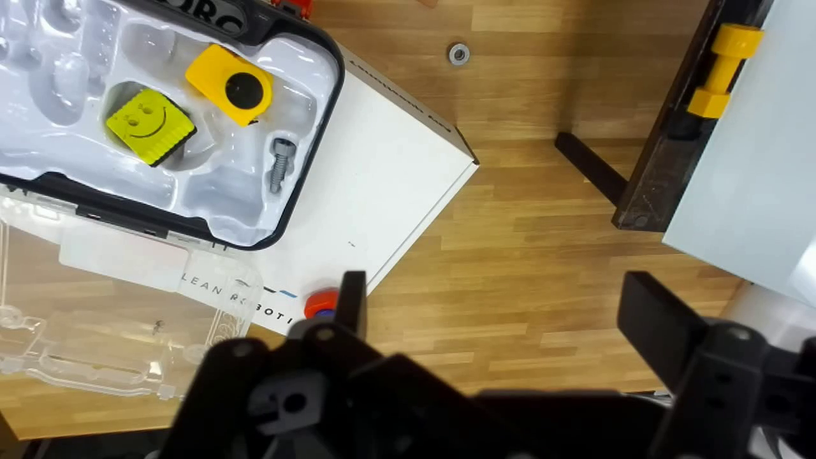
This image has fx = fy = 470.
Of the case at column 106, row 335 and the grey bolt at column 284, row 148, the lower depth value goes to the grey bolt.
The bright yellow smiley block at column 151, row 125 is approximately 53 mm in width.
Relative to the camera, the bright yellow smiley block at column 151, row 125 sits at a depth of 402 mm.
